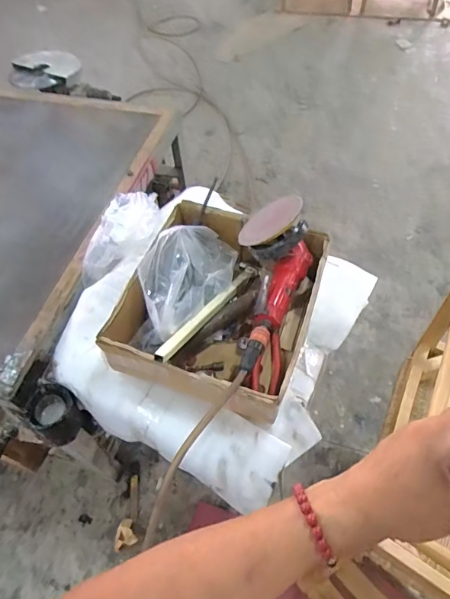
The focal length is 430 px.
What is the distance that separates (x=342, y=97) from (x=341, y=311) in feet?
6.59

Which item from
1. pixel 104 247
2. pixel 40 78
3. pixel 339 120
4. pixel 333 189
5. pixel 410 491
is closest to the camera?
pixel 410 491

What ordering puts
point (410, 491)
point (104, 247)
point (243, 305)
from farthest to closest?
point (104, 247)
point (243, 305)
point (410, 491)

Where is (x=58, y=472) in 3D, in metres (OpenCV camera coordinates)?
(-0.517, 0.536, 1.323)

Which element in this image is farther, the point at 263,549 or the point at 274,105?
the point at 274,105

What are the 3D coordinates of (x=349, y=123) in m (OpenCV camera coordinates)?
(0.657, -0.927, 2.247)

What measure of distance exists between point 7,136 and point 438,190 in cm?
172.1

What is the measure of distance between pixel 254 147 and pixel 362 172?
1.806ft

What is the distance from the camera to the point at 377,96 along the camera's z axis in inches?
93.16

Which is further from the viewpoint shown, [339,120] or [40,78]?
[339,120]

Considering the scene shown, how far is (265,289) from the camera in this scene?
67.0 centimetres

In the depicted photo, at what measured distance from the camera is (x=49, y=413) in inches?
31.41

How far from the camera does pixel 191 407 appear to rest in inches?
25.72

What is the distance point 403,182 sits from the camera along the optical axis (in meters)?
1.99

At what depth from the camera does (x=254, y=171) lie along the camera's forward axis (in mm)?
2089

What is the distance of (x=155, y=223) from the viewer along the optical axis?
906 mm

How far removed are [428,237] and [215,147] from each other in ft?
3.66

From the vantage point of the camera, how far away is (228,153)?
215.3 cm

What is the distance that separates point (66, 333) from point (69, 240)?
9.38 inches

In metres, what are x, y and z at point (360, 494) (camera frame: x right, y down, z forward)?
(0.095, 0.137, 0.299)

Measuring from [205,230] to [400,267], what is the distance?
1.20 m

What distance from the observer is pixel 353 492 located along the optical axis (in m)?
0.30

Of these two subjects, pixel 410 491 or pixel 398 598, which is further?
pixel 398 598
